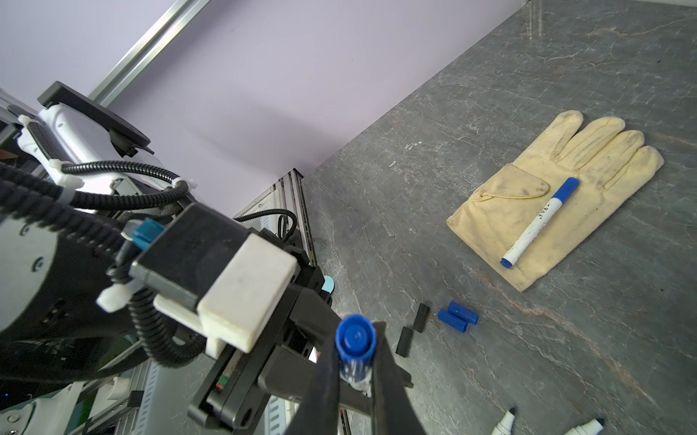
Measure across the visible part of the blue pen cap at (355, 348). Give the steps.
Real size ≈ 1.2 cm
Edges: (336, 348), (375, 348)
Size in the image = 375 - 336 = 39 px
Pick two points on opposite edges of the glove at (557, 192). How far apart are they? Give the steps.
Real size ≈ 13.5 cm
Edges: (521, 153), (592, 231)
Size in the image = √((592 - 521)² + (231 - 153)²) = 105 px
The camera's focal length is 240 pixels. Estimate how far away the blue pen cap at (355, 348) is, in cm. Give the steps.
Depth = focal length · real size / size in the image = 240 · 1.2 / 39 = 7.4 cm
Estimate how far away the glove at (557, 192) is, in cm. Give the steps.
Depth = focal length · real size / size in the image = 240 · 13.5 / 105 = 30.9 cm
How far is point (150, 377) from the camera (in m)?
0.582
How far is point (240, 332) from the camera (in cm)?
8.0
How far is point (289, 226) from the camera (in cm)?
59.4
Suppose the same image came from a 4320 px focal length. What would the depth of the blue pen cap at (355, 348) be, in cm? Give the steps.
Depth = focal length · real size / size in the image = 4320 · 1.2 / 39 = 132.9 cm
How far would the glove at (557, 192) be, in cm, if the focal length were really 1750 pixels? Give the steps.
Depth = focal length · real size / size in the image = 1750 · 13.5 / 105 = 225.0 cm
